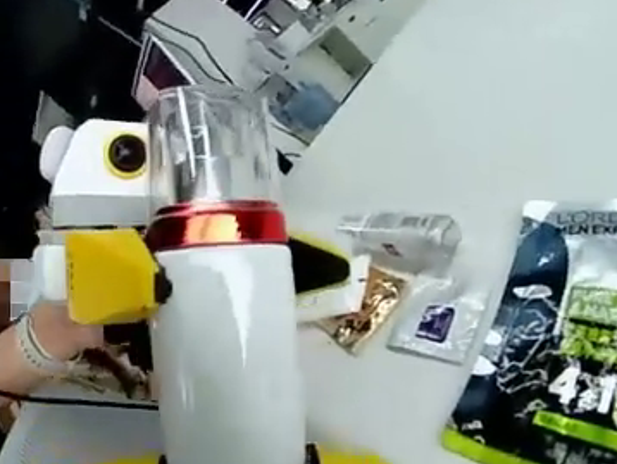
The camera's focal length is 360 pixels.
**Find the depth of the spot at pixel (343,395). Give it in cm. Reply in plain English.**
From where the picture was taken, the spot at pixel (343,395) is about 22.1 centimeters away.

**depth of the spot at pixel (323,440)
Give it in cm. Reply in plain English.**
From where the picture was taken, the spot at pixel (323,440) is about 20.3 centimeters away.

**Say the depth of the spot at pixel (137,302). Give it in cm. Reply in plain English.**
Along the camera's viewing axis, the spot at pixel (137,302) is 7.0 centimeters out.

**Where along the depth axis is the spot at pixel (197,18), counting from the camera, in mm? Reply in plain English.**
Seen from the camera, the spot at pixel (197,18) lies at a depth of 4118 millimeters.

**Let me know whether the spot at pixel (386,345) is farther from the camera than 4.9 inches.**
yes

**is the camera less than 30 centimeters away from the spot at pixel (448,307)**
yes

